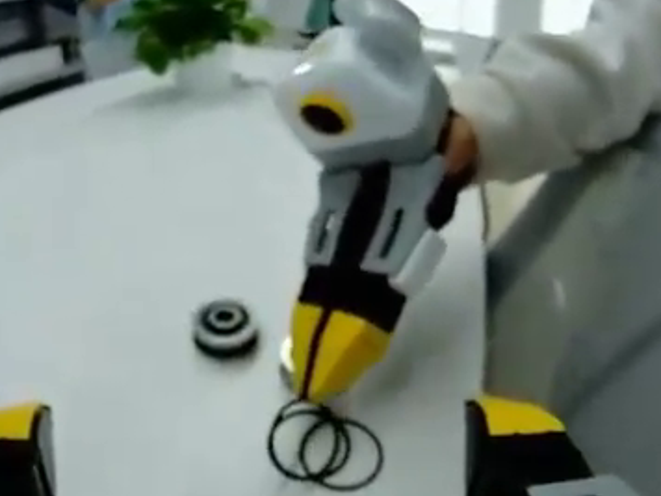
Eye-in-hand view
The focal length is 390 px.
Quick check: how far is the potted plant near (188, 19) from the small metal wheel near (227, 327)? The direct distance between the potted plant near (188, 19) and the small metal wheel near (227, 327) works out to 74.9 cm.
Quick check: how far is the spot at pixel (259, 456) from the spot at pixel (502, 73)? The direct distance between the spot at pixel (259, 456) and the spot at pixel (502, 73) works out to 29.0 cm.
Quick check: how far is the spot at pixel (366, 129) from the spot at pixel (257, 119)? The direct distance between the spot at pixel (366, 129) and the spot at pixel (257, 119) works out to 55.4 cm.
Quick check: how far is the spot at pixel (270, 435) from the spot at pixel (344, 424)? The direct distance between the spot at pixel (270, 435) and the spot at pixel (344, 424) works out to 4.2 cm.
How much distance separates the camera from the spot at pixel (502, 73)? Along the camera's viewing axis, the spot at pixel (502, 73) is 24.9 cm out.
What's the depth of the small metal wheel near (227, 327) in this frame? From the viewpoint of this photo, the small metal wheel near (227, 327) is 23.1 cm away.
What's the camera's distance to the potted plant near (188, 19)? Measured from the camera, the potted plant near (188, 19) is 70.1 cm away.
